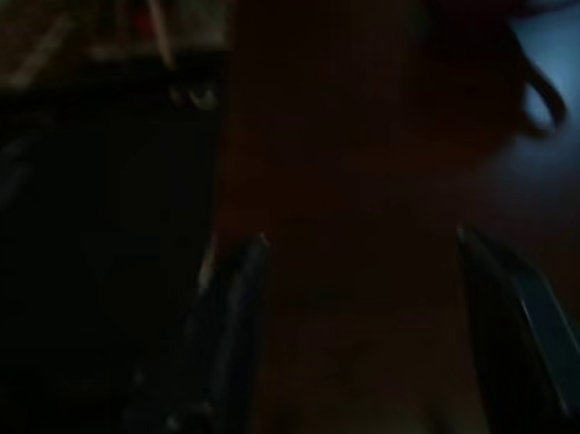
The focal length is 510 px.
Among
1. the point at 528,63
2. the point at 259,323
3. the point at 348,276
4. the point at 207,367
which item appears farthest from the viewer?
the point at 528,63

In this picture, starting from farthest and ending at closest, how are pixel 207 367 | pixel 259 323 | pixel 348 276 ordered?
pixel 348 276, pixel 259 323, pixel 207 367

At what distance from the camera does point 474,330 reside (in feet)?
0.313

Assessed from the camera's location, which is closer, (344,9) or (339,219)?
(339,219)

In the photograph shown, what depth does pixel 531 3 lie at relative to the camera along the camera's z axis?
25.7cm

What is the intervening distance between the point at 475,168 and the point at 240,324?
0.166 m

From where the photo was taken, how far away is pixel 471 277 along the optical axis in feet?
0.318

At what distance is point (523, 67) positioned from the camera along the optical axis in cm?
25.3

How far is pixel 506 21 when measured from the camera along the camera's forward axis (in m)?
0.263

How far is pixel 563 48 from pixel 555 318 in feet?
0.767

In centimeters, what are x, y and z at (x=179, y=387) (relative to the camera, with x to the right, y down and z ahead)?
(-1.5, 2.3, 7.1)

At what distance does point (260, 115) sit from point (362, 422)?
0.163 m

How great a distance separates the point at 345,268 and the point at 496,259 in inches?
4.14

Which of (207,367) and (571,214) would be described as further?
(571,214)

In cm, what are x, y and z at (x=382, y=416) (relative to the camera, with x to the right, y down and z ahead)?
(2.8, 6.0, 15.4)

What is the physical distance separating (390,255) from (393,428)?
6.3cm

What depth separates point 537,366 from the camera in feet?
0.229

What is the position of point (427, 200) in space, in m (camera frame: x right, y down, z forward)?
(0.057, -0.007, 0.209)

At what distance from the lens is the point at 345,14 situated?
0.312 meters

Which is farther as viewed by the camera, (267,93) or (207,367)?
(267,93)

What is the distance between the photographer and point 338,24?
30.7 cm

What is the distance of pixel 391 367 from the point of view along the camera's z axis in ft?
0.529

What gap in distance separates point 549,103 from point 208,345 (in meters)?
0.222
